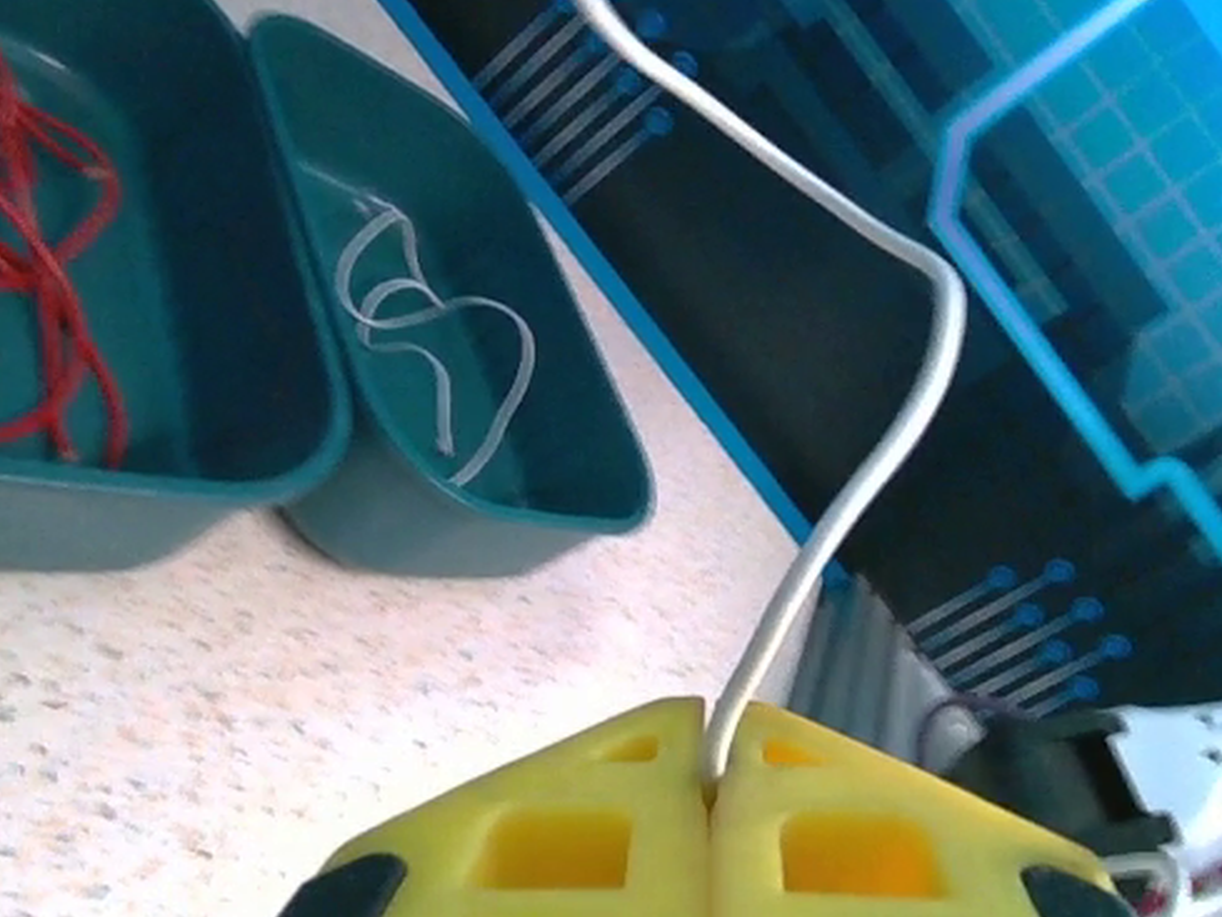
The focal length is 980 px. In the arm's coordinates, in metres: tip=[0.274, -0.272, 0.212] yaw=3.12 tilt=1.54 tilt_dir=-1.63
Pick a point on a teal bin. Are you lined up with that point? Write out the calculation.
Teal bin: at (373, 146)
Spot straight below the gripper: below the image
Gap right in the image ≈ -0.073 m
Gap up in the image ≈ 0.406 m
Image right, in the arm's axes = (cos(yaw), sin(yaw)) = (cos(3.12), sin(3.12)) = (-1.000, 0.022)
Image up, in the arm's axes = (-sin(yaw), cos(yaw)) = (-0.022, -1.000)
Move = gap right · image right + gap up · image up = -0.073 · (-1.000, 0.022) + 0.406 · (-0.022, -1.000) = (0.064, -0.408) m
Goal = tip + move = (0.274, -0.272) + (0.064, -0.408) = (0.338, -0.680) m
Length of the move = √(0.064² + (-0.408)²) = 0.413 m
Lined up (within 0.02 m)? 0.413 ≥ 0.02, so no
